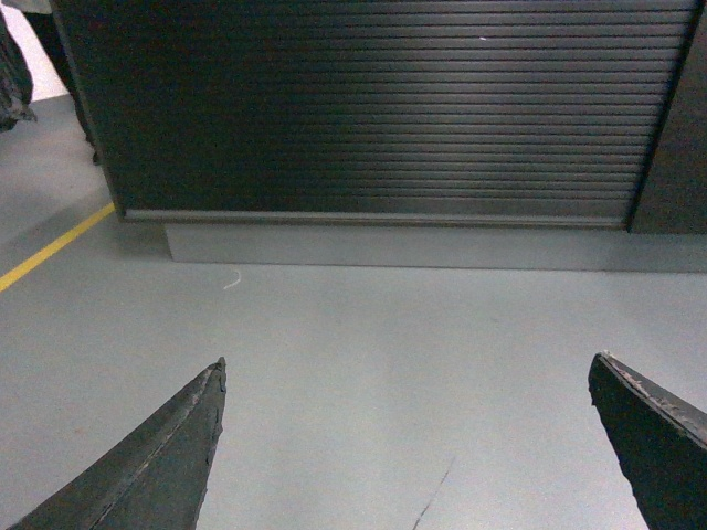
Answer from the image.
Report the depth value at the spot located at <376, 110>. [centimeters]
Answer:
102.6
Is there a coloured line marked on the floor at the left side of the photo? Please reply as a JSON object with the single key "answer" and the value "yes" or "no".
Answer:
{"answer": "yes"}
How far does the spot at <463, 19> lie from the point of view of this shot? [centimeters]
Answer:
92.3
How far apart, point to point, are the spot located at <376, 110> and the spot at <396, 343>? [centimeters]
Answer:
54.0
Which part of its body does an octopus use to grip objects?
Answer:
An octopus grips objects with its arms, which are lined with suckers.
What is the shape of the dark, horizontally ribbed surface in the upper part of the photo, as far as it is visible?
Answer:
The visible part of the ribbed surface is roughly rectangular.
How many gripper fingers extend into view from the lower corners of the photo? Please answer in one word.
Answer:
Two
